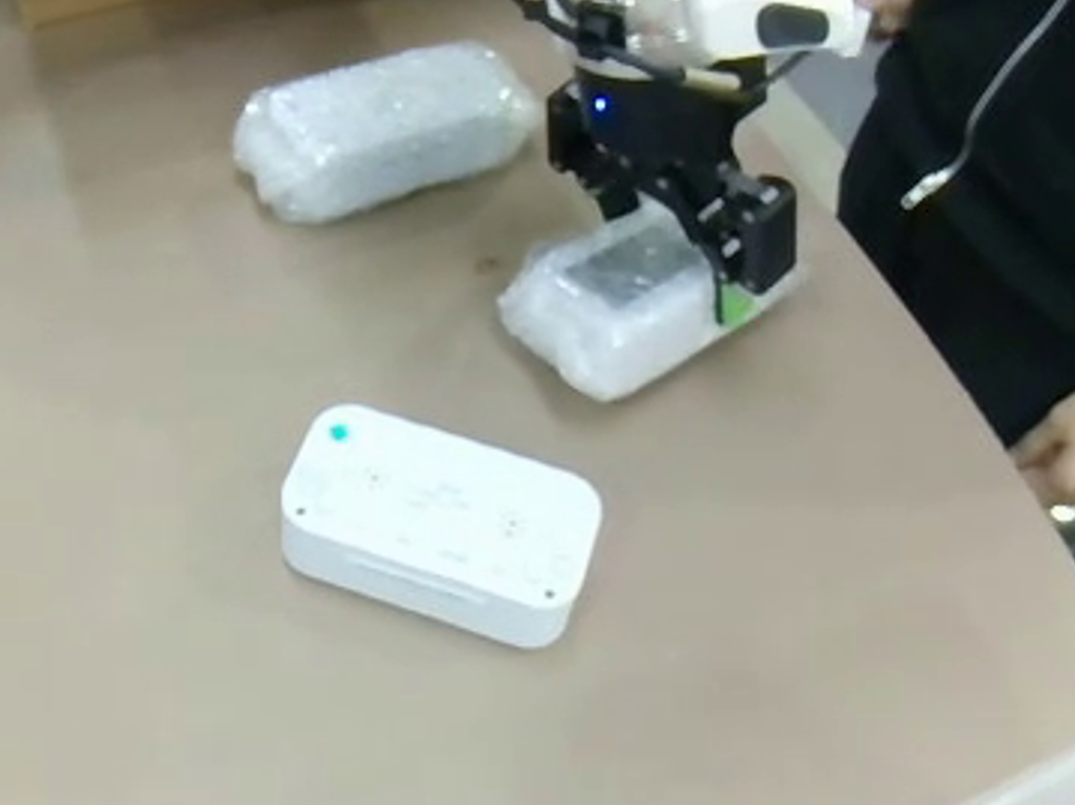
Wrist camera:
> Tell me if the unwrapped clock at (438, 525) would slide into a 5 cm opening without touching the sides.
No.
> So how long's the unwrapped clock at (438, 525)? Use cm.
13.3 cm.
> please estimate depth for the held clock at (618, 303)
Use cm.
51.1 cm.
> what is distance between the unwrapped clock at (438, 525) and the held clock at (618, 303)
Use cm.
15.1 cm.
